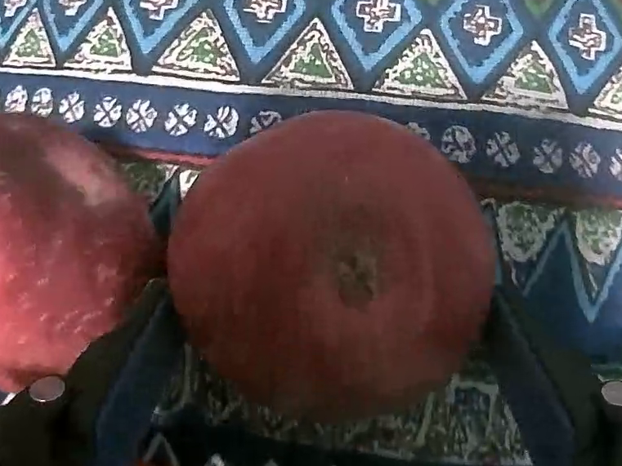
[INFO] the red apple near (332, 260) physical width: 6 cm
